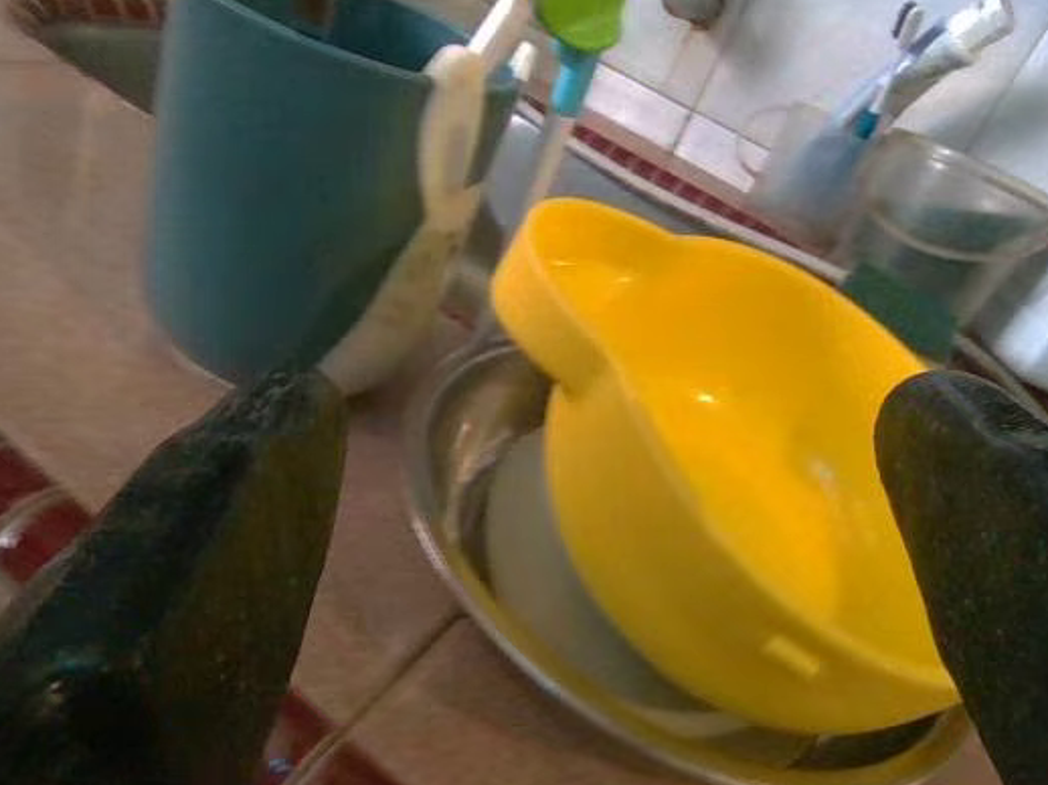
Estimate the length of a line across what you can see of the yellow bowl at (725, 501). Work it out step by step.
Physical span ≈ 10.4 cm
Endpoints: (699, 238), (747, 717)
Span in pixels = √((747 − 699)² + (717 − 238)²) = 481 px
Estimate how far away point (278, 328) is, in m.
0.195
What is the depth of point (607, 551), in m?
0.150
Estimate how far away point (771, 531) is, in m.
0.201
